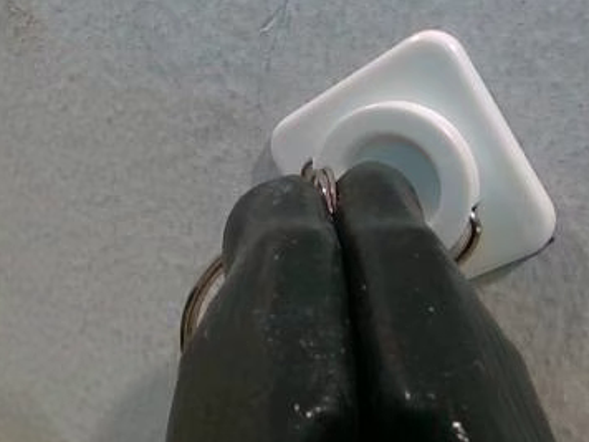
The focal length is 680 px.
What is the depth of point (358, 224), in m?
0.09
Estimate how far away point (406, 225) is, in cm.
8.9
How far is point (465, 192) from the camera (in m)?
0.11
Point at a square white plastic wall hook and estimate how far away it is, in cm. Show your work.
Position in the image: (417, 111)
Edge pixels: (351, 74), (470, 275)
Span in pixels = √((470 − 351)² + (275 − 74)²) = 234 px
Real span ≈ 4.0 cm
Depth = focal length × real span ÷ span in pixels = 680 × 4.0 ÷ 234 = 11.6 cm
